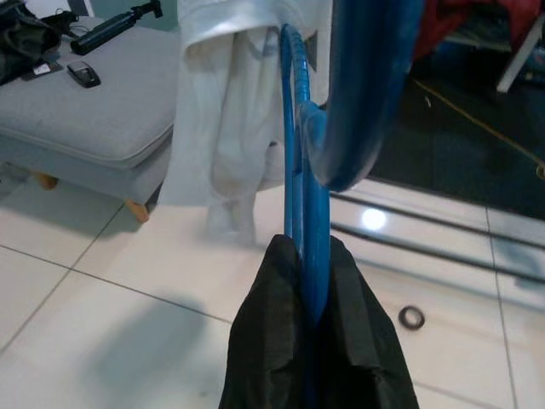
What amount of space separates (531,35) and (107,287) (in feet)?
5.506

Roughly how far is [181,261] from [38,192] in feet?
1.674

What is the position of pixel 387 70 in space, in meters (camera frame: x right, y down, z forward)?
(0.028, -0.033, 0.085)

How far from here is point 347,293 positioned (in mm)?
68

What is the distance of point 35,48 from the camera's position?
79.4cm

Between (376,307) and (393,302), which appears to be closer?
(376,307)

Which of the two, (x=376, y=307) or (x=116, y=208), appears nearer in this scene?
(x=376, y=307)

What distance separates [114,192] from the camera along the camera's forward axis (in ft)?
2.727

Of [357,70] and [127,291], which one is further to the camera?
[127,291]

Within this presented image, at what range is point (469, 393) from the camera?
0.758 metres

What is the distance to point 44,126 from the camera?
0.712 metres

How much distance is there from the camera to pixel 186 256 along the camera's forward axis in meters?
0.917

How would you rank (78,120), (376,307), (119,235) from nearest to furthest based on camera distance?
(376,307) → (78,120) → (119,235)

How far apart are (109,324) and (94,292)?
95 millimetres

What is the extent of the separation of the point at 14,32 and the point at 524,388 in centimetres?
140.3

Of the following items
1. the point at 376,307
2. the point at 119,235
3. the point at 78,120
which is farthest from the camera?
the point at 119,235

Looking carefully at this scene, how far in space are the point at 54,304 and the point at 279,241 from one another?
92.6 cm

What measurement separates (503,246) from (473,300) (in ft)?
0.768

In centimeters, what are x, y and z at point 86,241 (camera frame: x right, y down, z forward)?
(-51.1, 9.8, 92.7)

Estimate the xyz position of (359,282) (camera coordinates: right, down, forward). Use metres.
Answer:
(0.018, 0.016, 0.071)

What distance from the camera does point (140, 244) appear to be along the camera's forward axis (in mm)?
931

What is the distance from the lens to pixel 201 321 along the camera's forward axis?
81.9 cm

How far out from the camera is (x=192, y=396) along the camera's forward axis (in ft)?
2.374
